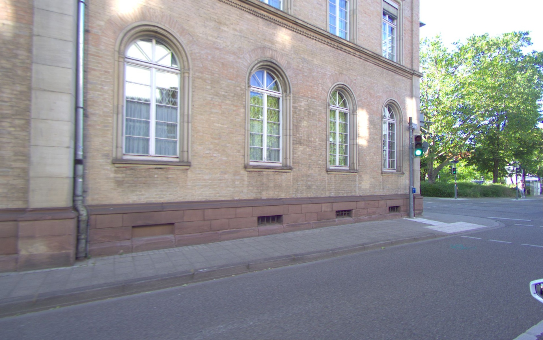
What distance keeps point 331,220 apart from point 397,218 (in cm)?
318

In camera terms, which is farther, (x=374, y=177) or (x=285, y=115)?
(x=374, y=177)

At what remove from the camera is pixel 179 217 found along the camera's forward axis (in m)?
6.12

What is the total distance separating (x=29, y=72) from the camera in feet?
15.0

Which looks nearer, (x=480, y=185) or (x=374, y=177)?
(x=374, y=177)

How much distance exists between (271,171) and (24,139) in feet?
16.9

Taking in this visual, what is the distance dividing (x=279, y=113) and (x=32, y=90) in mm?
5500

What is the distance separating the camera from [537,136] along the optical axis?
33143 mm

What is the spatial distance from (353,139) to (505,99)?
23.4 meters

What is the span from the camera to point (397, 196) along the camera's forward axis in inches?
442

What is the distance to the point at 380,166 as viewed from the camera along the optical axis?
10.7m

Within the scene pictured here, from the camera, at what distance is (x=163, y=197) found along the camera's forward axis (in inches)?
238

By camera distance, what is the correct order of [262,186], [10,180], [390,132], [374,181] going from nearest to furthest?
[10,180], [262,186], [374,181], [390,132]

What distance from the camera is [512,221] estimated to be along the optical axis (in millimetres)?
10611

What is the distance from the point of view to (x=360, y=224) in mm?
8925

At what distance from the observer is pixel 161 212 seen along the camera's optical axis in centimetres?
592

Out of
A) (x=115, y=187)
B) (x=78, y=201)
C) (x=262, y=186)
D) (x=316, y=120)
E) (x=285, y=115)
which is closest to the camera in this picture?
(x=78, y=201)

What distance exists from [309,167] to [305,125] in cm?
123

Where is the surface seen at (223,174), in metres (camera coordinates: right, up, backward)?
(-1.23, -0.07, -6.83)

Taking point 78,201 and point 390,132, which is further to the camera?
point 390,132

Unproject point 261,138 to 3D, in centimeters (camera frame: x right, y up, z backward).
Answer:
(-34, 90, -782)

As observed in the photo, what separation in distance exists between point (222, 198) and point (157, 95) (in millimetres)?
2774

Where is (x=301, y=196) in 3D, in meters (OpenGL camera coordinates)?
(0.85, -0.70, -8.32)
